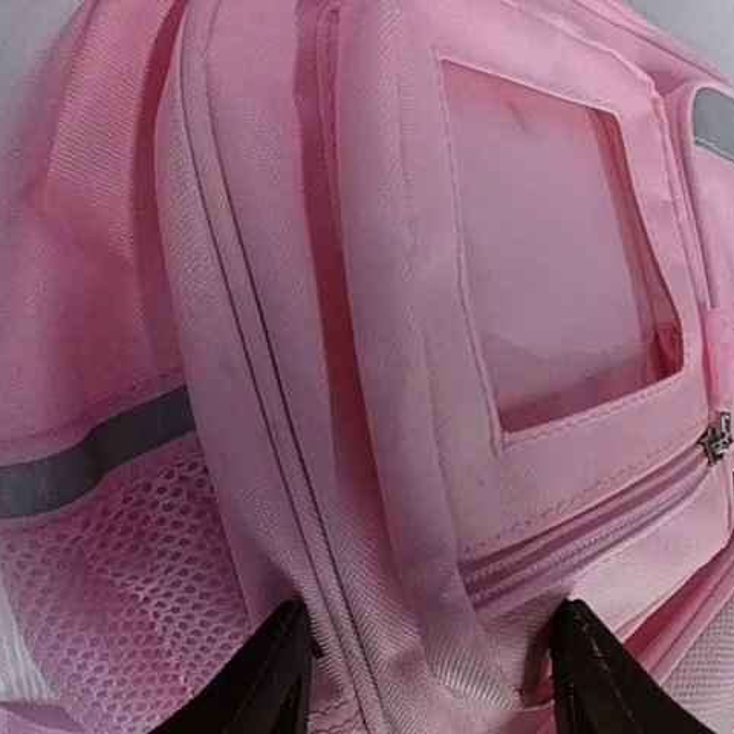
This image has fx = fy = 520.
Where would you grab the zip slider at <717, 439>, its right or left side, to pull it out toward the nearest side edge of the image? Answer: right
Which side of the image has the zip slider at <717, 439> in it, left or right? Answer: right
